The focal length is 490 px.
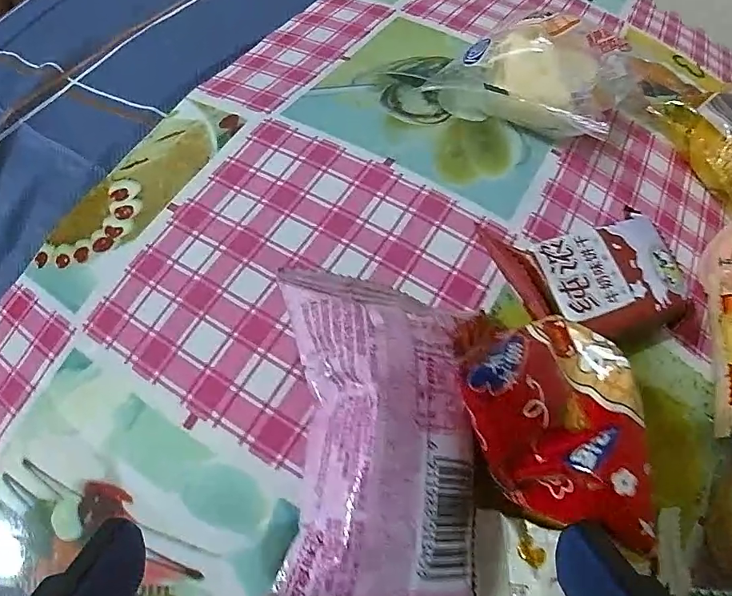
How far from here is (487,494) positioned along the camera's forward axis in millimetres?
127

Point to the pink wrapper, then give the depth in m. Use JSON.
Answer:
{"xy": [390, 463], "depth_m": 0.108}

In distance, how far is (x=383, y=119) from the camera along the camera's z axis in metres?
0.22

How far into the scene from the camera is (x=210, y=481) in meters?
0.14

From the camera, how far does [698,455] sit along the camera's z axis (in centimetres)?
15.2

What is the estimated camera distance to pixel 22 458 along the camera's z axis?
0.450ft

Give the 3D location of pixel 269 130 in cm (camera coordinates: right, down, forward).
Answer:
(-4.2, -7.6, 21.0)

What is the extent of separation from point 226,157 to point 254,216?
3.7 centimetres

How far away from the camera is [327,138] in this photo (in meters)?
0.21

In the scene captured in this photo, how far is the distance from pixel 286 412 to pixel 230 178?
10.3 centimetres

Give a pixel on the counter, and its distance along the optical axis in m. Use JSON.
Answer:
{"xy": [222, 250], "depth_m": 0.179}

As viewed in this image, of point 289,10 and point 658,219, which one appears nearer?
point 658,219

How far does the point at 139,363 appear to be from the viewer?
0.515 feet

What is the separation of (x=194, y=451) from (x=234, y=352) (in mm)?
36

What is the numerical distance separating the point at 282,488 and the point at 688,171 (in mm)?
255

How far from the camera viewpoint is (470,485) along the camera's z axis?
0.12 metres

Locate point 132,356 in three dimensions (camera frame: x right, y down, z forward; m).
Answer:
(-0.082, 0.018, 0.158)

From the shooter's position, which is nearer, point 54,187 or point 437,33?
point 54,187
